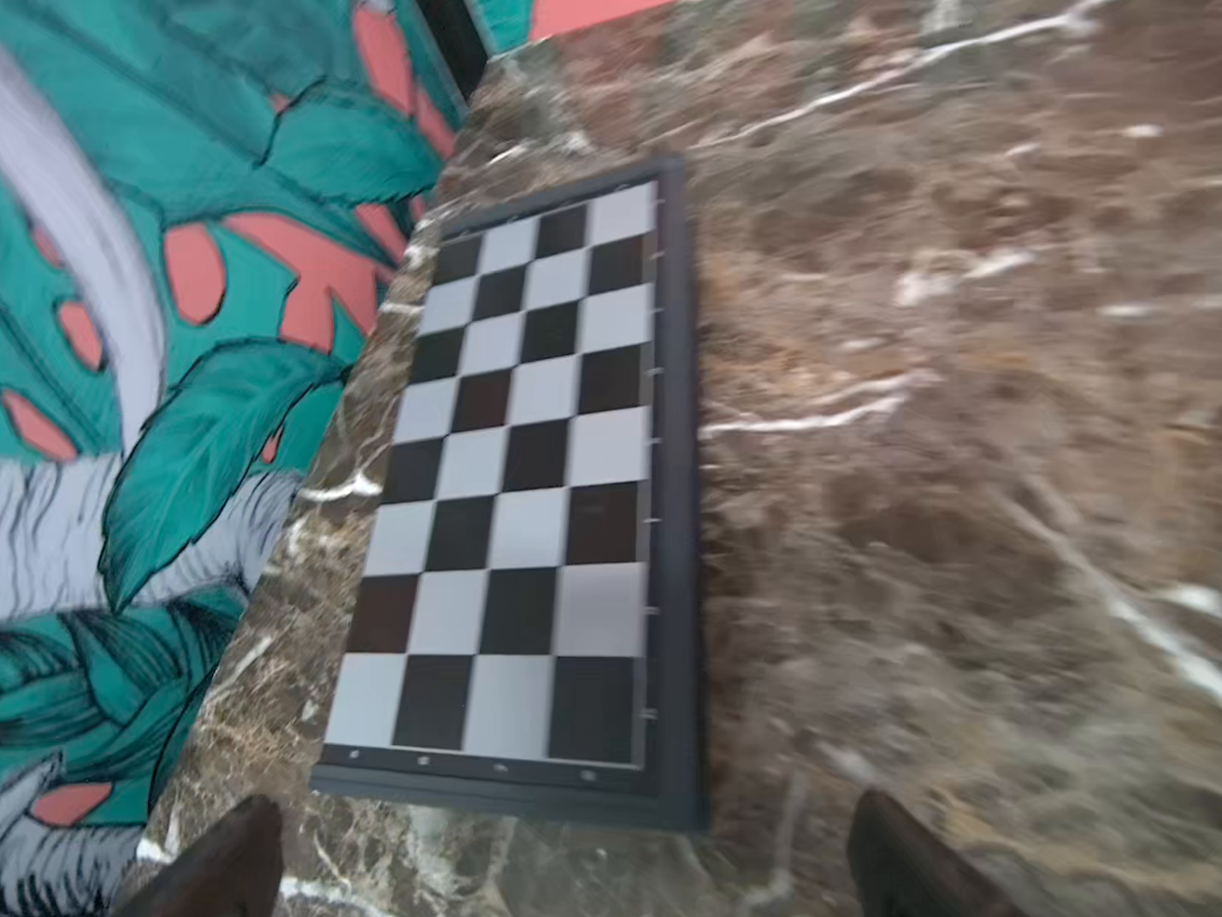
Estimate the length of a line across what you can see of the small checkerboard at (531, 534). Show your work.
Real size ~ 23.8 cm
Opposite edges: (487, 780), (596, 182)
Size in pixels = sqrt((596 - 487)**2 + (780 - 182)**2) = 608 px
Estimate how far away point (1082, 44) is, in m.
0.248
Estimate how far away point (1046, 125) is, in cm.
23.7
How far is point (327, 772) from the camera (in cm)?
19.0
